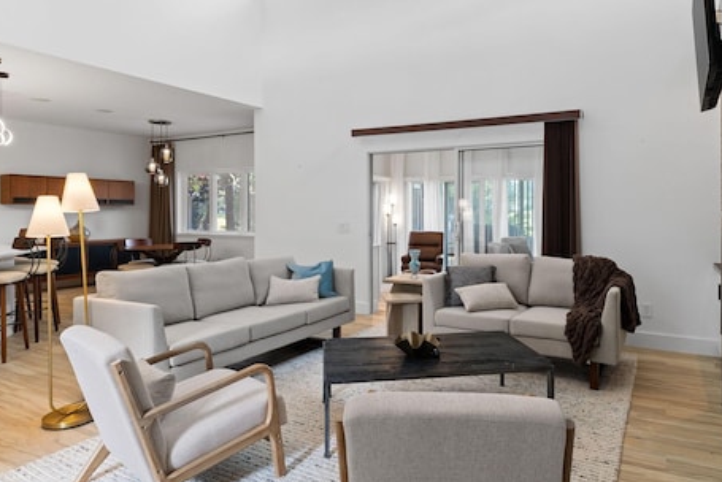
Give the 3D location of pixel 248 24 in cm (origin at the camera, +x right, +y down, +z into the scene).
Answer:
(-155, -303, 680)

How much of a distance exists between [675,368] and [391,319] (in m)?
2.50

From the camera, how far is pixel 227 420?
92.3 inches

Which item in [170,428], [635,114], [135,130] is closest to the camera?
[170,428]

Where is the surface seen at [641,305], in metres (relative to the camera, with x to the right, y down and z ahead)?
(2.76, 0.63, 4.51)

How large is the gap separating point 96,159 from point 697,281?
967 centimetres

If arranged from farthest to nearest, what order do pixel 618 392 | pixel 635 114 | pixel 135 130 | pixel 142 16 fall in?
pixel 135 130 → pixel 142 16 → pixel 635 114 → pixel 618 392

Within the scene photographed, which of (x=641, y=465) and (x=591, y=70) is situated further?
(x=591, y=70)

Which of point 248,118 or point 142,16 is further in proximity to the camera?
point 248,118

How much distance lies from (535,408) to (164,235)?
9.47m

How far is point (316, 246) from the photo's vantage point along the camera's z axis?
6735 mm

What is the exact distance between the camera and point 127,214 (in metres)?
9.96

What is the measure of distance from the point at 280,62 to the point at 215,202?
3.52 m

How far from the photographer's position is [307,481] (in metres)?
2.46

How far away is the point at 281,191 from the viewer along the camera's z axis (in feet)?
23.0

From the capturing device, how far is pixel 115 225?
31.9 ft

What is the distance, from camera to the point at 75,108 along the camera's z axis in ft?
24.1

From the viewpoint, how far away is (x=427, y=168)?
714cm

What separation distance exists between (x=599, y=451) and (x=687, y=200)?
9.34 ft

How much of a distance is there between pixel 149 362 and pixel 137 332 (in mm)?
810

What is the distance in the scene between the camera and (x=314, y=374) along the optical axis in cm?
397

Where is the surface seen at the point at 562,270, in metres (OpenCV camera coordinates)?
(1.81, 0.26, 4.18)

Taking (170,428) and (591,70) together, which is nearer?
(170,428)
